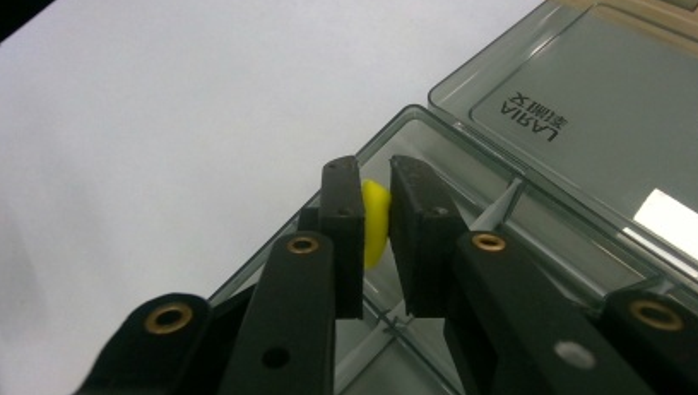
Is the open lid at [584, 103] less than 3 in from the camera? no
From where the camera sits, does the spot at pixel [24, 130] lie nearer than the spot at pixel [204, 154]? no
Report the depth value at the spot at pixel [531, 62]. 7.2 in
The spot at pixel [656, 24] is how far from the camera? 7.0 in
what is distance of the spot at pixel [81, 212] to the camera 8.5 in
